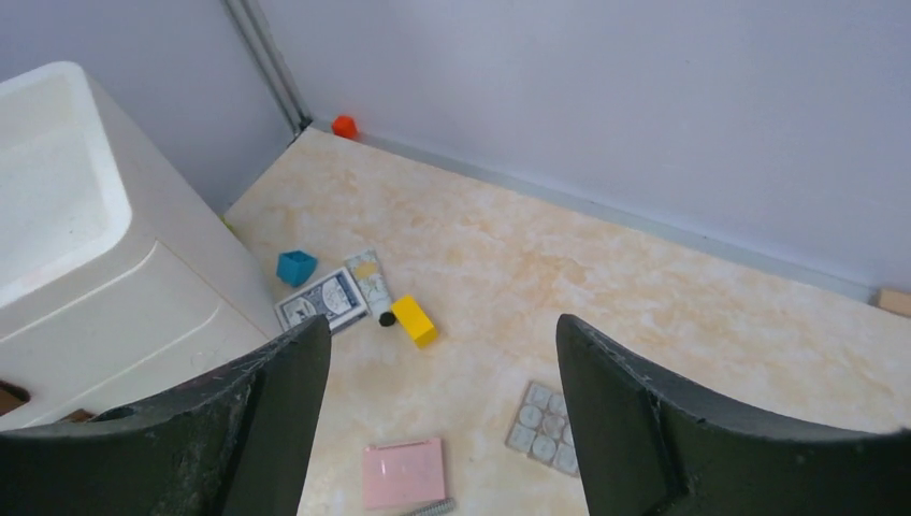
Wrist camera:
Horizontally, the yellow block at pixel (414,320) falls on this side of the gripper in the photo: left
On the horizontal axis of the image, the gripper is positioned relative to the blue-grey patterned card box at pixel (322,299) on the right.
